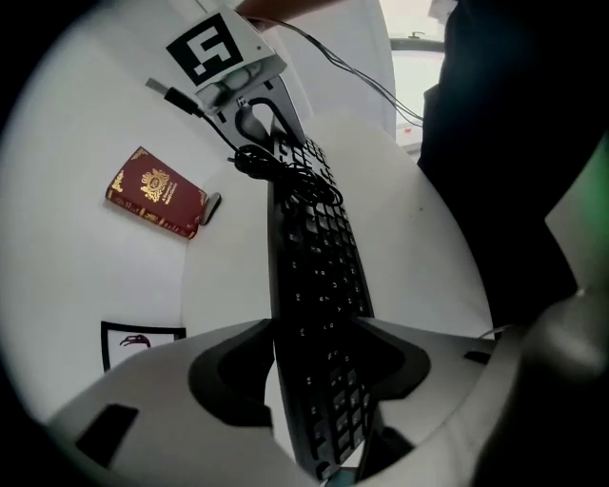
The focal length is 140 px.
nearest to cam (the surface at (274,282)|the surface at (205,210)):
surface at (274,282)
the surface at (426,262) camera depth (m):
0.146
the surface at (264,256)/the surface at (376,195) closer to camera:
surface at (376,195)
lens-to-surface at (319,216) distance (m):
0.143
